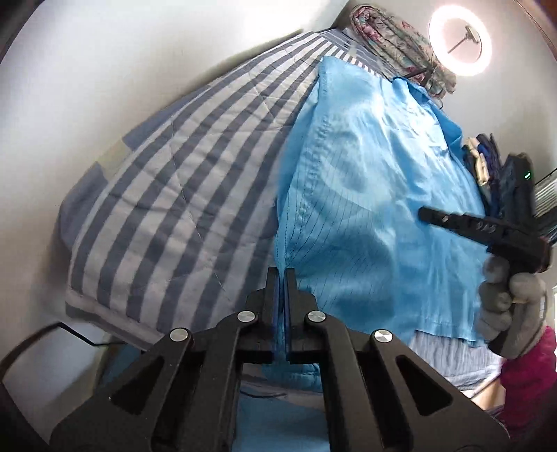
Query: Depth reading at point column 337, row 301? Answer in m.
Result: The depth is 0.145 m.
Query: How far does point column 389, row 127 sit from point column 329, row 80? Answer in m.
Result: That's roughly 0.121 m.
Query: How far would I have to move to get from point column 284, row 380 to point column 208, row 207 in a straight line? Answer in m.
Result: I get 0.131 m.
